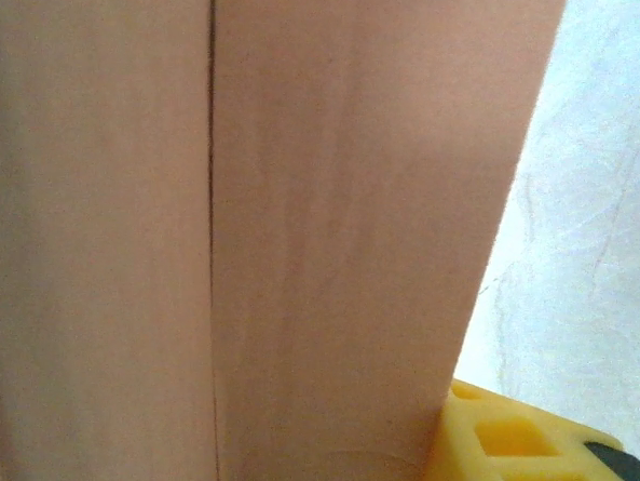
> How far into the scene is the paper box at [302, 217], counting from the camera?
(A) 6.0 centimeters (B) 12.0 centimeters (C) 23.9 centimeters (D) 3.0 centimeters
A
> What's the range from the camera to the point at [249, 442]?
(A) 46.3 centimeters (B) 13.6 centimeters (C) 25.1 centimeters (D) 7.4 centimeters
D
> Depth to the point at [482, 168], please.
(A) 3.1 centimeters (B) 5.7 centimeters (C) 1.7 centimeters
B
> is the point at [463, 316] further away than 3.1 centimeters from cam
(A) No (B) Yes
B
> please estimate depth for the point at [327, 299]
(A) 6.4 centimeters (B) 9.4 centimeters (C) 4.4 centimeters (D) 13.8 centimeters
A
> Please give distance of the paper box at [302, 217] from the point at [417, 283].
2.0 centimeters
